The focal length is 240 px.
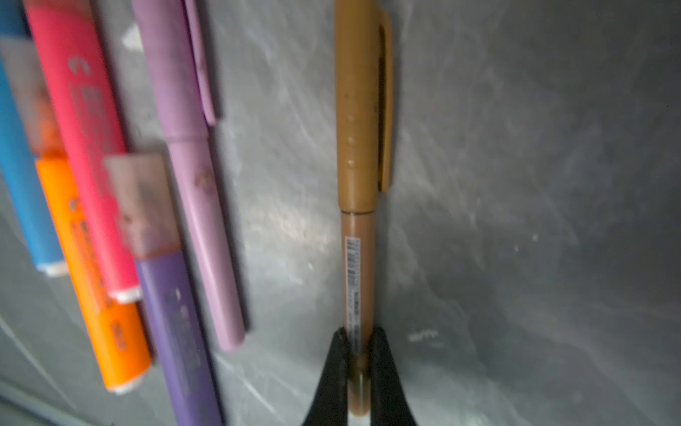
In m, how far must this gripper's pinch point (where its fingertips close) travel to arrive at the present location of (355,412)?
0.03

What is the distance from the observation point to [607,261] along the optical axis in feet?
0.26

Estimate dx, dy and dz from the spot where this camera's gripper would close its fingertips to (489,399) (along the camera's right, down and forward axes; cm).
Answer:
(5.5, 2.2, 0.1)

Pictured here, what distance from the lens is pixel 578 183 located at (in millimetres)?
76

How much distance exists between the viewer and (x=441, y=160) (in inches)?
3.14

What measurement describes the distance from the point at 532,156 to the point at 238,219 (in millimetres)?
106

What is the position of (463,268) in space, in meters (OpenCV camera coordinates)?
(0.039, 0.021, 0.086)

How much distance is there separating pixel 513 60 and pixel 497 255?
5.8cm

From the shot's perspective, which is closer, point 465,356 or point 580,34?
point 580,34

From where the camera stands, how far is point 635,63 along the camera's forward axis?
67mm

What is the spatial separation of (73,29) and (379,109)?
0.342 ft

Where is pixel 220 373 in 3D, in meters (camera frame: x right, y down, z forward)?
(-0.064, 0.074, 0.113)

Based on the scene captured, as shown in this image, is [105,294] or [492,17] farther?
[105,294]

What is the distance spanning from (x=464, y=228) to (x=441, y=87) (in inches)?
1.76

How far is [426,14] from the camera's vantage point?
0.236ft

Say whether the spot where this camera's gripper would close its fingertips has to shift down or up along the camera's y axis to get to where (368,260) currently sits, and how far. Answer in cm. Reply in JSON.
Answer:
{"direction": "up", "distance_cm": 3.4}

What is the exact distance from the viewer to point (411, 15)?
7.3cm

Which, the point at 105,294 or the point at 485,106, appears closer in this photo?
the point at 485,106

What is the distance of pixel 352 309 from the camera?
83mm

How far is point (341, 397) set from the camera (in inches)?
2.49

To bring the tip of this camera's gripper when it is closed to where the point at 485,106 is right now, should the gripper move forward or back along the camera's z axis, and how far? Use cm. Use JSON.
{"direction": "back", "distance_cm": 2.0}

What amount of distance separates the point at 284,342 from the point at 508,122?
116 mm

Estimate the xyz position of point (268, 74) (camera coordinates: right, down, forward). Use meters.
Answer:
(-0.030, -0.042, 0.082)

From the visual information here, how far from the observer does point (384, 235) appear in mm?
88

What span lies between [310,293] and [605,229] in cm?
10.4
